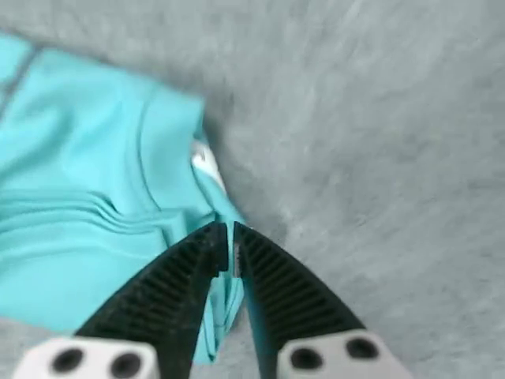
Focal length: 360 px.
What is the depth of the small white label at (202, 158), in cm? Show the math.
Physical span ~ 2.1 cm
Edges: (193, 143), (218, 185)
Apparent span = sqrt((218 - 193)**2 + (185 - 143)**2) = 49 px
Distance = focal length * physical span / apparent span = 360 * 2.1 / 49 = 15.4 cm
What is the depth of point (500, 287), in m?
0.192
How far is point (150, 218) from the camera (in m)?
0.159
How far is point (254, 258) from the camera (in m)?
0.114
